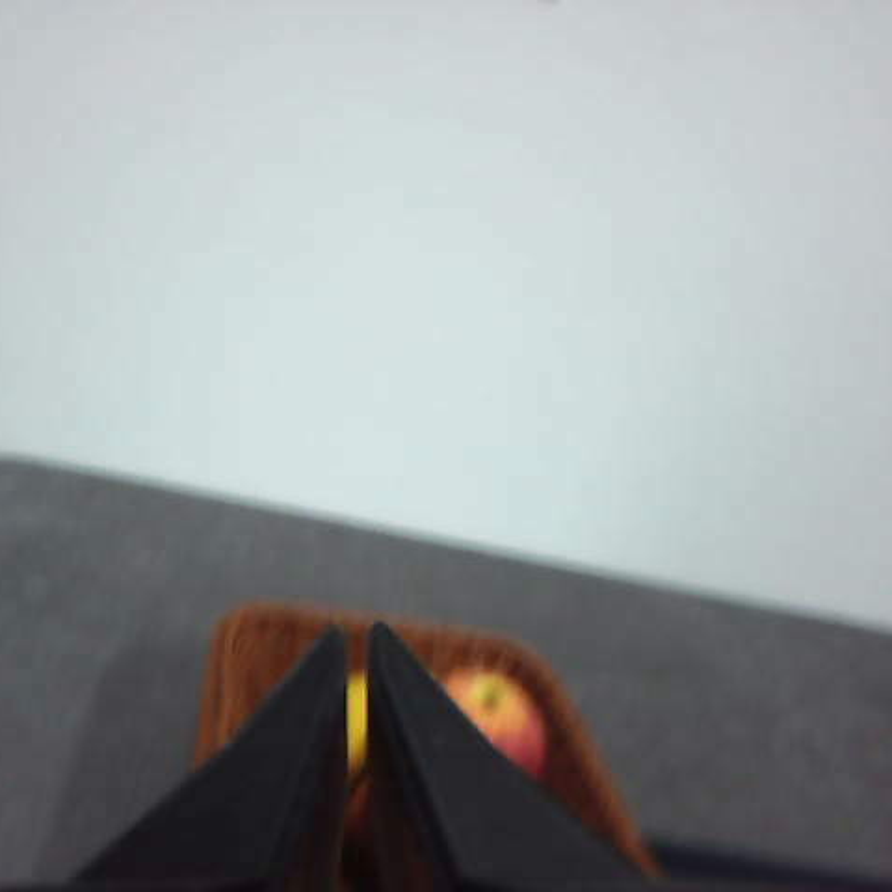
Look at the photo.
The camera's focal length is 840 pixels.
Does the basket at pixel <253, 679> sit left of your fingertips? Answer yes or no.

yes

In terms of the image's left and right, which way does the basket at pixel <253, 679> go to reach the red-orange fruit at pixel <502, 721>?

right

